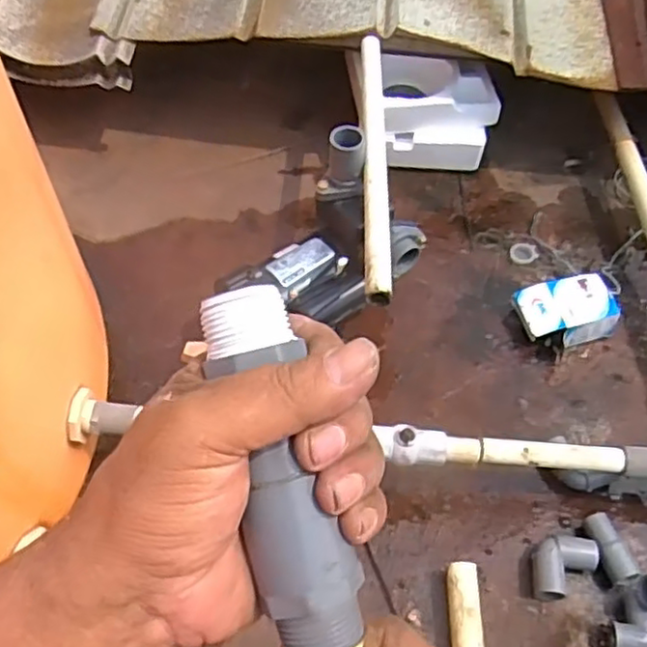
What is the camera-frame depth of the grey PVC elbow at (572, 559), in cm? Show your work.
Edges: (531, 565), (598, 565)
Real size parallel to the image plane ~ 7.3 cm
Size in the image = 598 - 531 = 67 px
Focal length ~ 670 px
Depth = focal length * real size / size in the image = 670 * 7.3 / 67 = 73.0 cm
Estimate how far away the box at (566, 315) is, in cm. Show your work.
Edges: (522, 326), (616, 299)
Real size parallel to the image plane ~ 13.3 cm
Size in the image = sqrt((616 - 522)**2 + (326 - 299)**2) = 98 px
Depth = focal length * real size / size in the image = 670 * 13.3 / 98 = 90.9 cm
